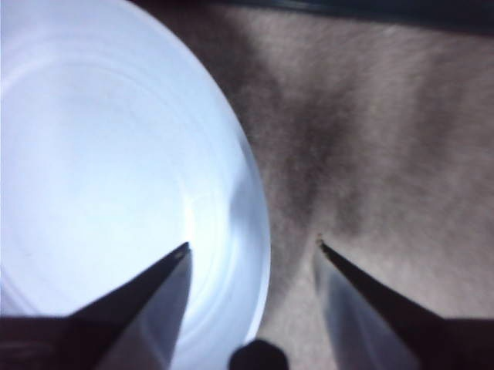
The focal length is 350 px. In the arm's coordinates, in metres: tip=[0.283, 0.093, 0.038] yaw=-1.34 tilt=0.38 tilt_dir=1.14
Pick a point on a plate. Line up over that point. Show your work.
Plate: at (93, 153)
Going straight down, the gripper lands at: (265, 255)
Gap right in the picture ≈ -0.089 m
Gap up in the picture ≈ 0.035 m
Picture right, in the arm's axes = (cos(yaw), sin(yaw)) = (cos(-1.34), sin(-1.34)) = (0.229, -0.973)
Picture up, in the arm's axes = (-sin(yaw), cos(yaw)) = (0.973, 0.229)
Move = gap right · picture right + gap up · picture up = -0.089 · (0.229, -0.973) + 0.035 · (0.973, 0.229) = (0.014, 0.095) m
Goal = tip + move = (0.283, 0.093) + (0.014, 0.095) = (0.297, 0.188) m
Length of the move = √(0.014² + 0.095²) = 0.096 m
Lined up already (within 0.02 m)? 0.096 ≥ 0.02, so no
